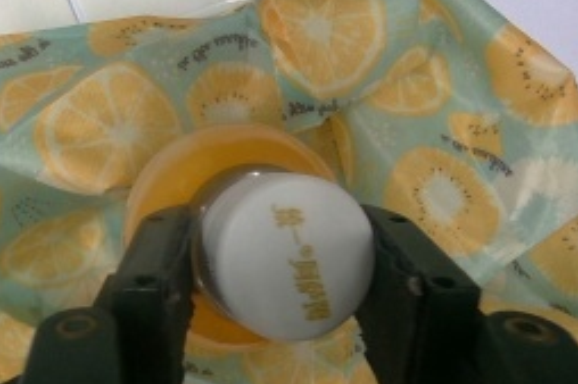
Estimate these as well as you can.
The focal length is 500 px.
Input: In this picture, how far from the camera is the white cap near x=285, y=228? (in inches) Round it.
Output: 3
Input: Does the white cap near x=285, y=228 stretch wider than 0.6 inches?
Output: yes
